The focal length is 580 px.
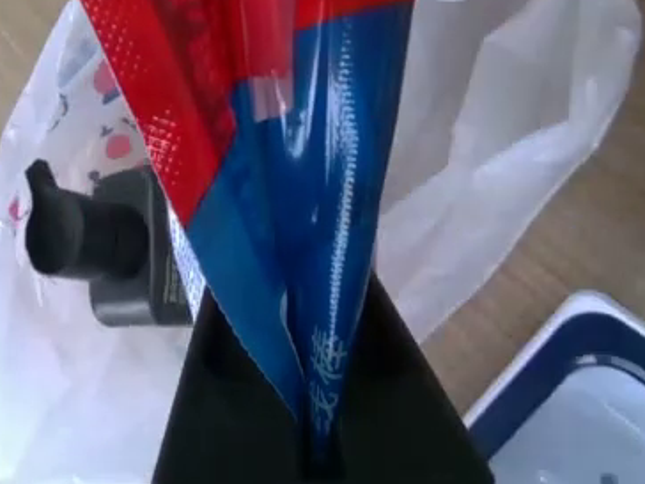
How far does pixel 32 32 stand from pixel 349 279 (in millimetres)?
425

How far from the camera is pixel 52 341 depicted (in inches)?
10.50

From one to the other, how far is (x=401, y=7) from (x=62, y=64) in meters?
0.232

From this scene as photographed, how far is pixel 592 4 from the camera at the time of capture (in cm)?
22.7

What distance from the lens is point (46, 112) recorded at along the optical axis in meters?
0.252

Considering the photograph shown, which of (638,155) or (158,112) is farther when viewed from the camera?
(638,155)

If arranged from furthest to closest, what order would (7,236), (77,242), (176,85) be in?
1. (7,236)
2. (77,242)
3. (176,85)

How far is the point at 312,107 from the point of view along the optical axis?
0.079 meters

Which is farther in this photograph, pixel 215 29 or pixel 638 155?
pixel 638 155

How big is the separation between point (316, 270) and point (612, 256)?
0.199m

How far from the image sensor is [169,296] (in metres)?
0.230

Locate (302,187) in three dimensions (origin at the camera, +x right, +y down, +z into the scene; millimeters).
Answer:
(-3, -8, 82)

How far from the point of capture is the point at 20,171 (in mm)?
243

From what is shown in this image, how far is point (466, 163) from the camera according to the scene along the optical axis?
21.3 centimetres

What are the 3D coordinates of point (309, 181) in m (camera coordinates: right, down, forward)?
(-0.002, -0.009, 0.082)

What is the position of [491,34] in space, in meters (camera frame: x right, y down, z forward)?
(0.061, -0.076, 0.224)

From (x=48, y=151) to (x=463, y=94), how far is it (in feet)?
0.615

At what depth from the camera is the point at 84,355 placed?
267 millimetres

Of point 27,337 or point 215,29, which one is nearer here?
point 215,29

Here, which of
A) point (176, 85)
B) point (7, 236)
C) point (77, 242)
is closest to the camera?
point (176, 85)

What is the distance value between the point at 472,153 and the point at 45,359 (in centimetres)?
20.8

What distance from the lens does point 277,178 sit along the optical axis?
0.083m
